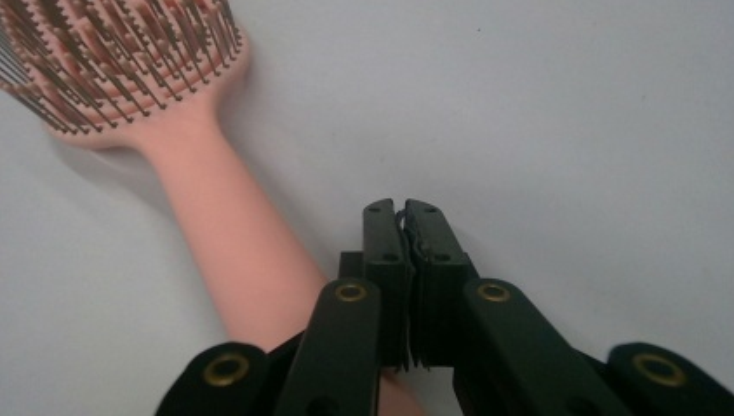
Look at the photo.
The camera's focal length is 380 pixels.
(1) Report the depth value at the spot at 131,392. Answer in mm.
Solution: approximately 104 mm
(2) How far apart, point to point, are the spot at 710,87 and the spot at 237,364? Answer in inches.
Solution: approximately 7 in
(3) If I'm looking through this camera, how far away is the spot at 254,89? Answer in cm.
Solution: approximately 14 cm
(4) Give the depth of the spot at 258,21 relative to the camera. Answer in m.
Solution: approximately 0.15 m
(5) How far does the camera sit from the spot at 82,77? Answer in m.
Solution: approximately 0.12 m
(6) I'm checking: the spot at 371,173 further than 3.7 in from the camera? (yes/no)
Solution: yes
